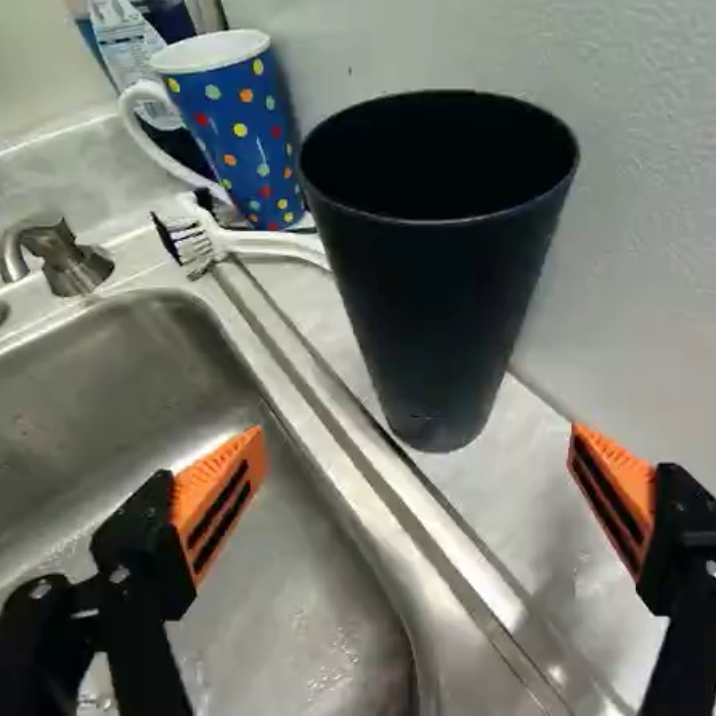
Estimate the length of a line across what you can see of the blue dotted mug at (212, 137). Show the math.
Real size ≈ 12.4 cm
Edges: (147, 153), (286, 121)
Size in pixels = √((286 - 147)² + (153 - 121)²) = 143 px
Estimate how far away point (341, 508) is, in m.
0.23
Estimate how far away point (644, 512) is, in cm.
12.0
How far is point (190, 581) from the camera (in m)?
0.12
